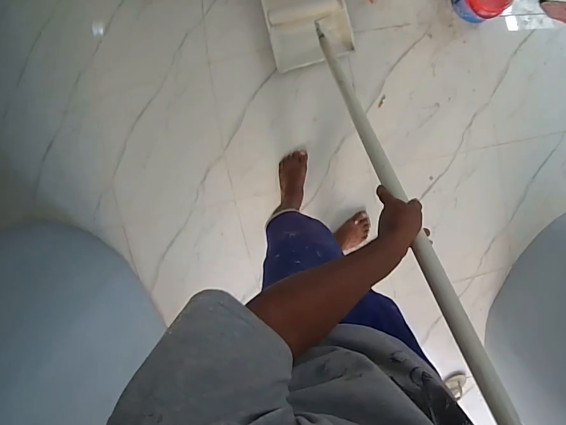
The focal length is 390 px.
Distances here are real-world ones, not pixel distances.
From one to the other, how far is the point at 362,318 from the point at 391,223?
5.92 inches

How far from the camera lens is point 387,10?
1.205 metres

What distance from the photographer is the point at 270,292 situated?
1.440ft

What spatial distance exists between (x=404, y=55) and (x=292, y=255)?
891 mm

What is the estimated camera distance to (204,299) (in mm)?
345

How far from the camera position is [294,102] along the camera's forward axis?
1315mm

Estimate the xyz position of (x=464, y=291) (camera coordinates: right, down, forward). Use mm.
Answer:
(702, 325, 1408)

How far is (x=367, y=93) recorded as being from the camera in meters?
1.301

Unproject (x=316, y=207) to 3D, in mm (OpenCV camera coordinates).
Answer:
(120, -16, 1380)

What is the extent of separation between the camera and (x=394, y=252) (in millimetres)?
545

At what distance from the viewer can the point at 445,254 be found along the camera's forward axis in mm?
1370

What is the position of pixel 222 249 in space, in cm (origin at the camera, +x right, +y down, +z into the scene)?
(-23.0, 13.7, 144.7)

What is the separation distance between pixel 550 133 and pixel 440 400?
1.303 metres

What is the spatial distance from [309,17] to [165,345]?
3.867 feet

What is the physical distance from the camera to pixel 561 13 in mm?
1095

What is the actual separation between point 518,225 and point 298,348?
124.9 cm

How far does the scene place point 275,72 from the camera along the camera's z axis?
129.2 centimetres

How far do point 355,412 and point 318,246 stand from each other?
0.485 meters
